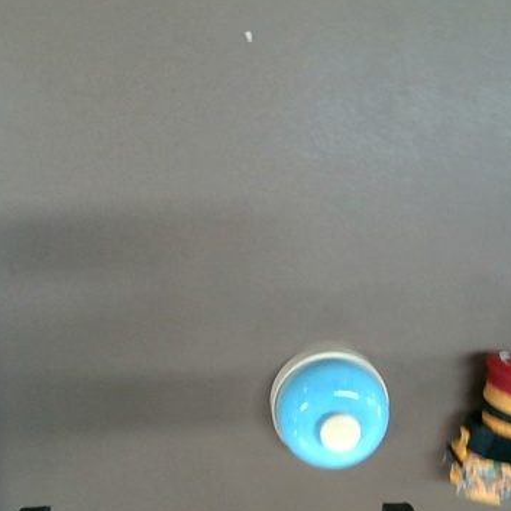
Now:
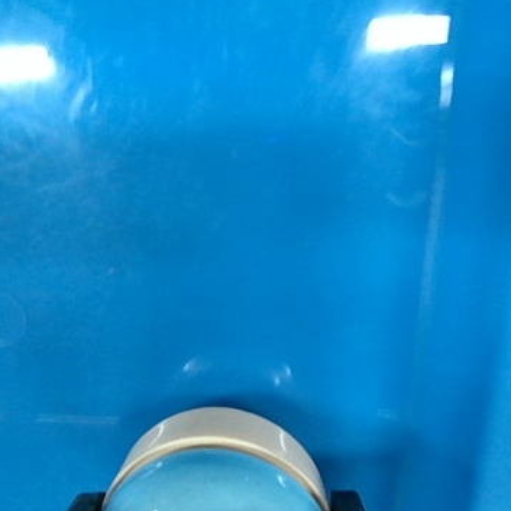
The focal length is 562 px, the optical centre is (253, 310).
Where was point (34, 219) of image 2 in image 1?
out of view
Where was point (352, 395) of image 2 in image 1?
out of view
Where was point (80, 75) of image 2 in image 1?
out of view
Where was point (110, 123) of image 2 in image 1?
out of view
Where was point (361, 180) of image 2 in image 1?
out of view
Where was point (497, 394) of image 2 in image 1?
out of view
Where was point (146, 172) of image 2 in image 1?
out of view
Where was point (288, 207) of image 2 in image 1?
out of view
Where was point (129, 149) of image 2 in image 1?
out of view
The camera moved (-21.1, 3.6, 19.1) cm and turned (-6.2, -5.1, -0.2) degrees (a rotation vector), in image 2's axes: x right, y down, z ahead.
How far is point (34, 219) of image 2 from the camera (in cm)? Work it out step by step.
In image 1: out of view, so can't triangulate
Estimated depth ≈ 14.2 cm
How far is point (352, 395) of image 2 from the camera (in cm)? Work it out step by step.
In image 1: out of view, so can't triangulate
Estimated depth ≈ 15.1 cm
